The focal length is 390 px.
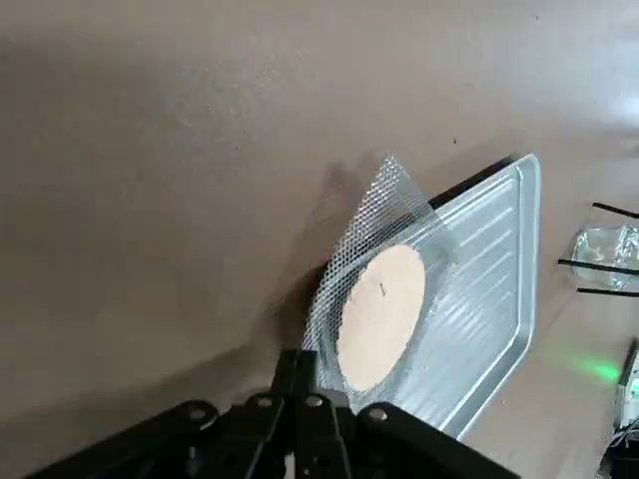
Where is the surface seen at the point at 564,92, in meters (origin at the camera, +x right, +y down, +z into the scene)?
(0.227, -0.142, 0.357)

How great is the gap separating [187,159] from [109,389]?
86mm

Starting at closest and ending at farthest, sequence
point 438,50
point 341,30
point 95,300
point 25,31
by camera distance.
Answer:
point 25,31
point 95,300
point 341,30
point 438,50

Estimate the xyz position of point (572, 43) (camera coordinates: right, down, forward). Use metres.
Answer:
(0.228, -0.183, 0.349)

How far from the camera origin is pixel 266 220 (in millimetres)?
165

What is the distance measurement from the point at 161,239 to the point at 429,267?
16.4 centimetres

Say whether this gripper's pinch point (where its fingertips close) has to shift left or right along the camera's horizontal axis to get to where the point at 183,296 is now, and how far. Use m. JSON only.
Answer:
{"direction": "left", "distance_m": 0.044}

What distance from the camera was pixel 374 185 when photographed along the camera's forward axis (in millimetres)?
205

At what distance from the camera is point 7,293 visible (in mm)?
111

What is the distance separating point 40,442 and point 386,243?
16.1 centimetres

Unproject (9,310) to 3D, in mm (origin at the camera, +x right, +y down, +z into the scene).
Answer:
(-91, 19, 112)

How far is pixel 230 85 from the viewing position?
0.144 metres

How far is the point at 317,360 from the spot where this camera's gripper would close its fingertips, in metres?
0.020

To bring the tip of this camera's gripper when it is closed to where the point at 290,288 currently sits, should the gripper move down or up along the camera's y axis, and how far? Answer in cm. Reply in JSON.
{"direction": "up", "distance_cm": 3.0}

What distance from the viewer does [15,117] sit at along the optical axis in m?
0.105

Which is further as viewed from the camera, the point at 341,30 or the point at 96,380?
the point at 341,30

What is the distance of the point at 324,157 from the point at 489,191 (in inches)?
6.54

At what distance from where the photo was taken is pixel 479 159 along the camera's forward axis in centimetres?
27.6

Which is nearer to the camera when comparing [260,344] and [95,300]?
[95,300]

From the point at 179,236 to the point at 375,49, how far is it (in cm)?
13.1

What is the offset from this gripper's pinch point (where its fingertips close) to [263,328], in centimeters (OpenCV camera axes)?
(-1.8, -1.3, 1.9)

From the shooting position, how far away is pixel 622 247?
0.439 meters

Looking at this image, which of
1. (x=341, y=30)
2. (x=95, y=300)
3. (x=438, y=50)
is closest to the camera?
(x=95, y=300)

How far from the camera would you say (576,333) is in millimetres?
551

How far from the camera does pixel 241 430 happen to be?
0.306ft

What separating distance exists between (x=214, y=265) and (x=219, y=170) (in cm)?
3.7

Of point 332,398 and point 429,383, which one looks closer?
point 332,398
